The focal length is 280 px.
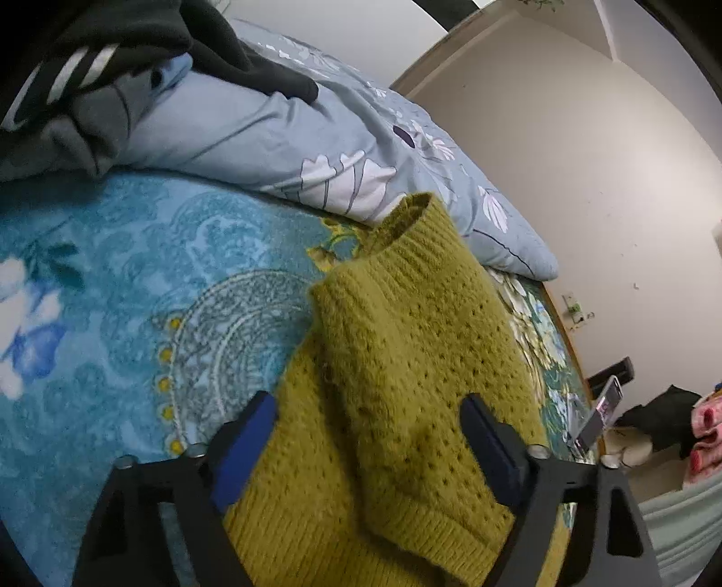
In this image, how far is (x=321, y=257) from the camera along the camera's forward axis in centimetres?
20.1

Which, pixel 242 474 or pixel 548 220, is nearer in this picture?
pixel 242 474

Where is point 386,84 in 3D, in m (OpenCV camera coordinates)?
(0.120, -1.331, 1.167)

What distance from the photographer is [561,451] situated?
0.325 metres

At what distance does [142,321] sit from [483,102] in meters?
2.850

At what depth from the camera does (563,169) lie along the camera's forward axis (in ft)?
4.661

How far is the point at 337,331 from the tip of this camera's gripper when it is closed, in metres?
0.031

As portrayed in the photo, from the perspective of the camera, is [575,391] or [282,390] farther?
[575,391]

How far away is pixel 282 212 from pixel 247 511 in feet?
0.642

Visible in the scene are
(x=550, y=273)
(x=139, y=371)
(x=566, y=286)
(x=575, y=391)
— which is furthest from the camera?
(x=566, y=286)

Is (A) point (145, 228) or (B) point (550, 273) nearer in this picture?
(A) point (145, 228)

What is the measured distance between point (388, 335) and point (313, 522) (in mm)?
98

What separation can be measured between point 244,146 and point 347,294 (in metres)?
0.139

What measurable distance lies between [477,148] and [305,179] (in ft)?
7.886

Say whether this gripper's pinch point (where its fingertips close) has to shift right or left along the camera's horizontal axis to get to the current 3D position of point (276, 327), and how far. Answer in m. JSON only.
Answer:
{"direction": "left", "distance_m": 0.050}

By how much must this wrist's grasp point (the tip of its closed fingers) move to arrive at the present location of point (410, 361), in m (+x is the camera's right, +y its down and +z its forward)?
(0.023, -0.013, 0.004)

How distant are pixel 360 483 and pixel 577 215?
2.106m

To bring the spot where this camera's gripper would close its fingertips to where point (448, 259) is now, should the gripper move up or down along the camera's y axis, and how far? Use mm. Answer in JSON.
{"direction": "up", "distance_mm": 71}

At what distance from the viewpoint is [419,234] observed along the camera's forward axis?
173 millimetres

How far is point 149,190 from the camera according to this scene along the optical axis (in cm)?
12.7

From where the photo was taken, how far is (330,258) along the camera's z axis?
206 millimetres

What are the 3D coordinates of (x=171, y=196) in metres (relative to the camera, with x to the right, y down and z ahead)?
(-0.129, -0.080, 0.138)

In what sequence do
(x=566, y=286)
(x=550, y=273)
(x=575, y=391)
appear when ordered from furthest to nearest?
1. (x=566, y=286)
2. (x=550, y=273)
3. (x=575, y=391)

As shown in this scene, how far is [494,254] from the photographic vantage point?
40.5 centimetres

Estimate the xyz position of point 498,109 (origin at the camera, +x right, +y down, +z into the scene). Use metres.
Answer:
(1.162, -1.807, 1.705)

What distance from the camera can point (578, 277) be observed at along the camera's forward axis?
1.448m

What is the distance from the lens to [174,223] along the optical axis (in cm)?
13.3
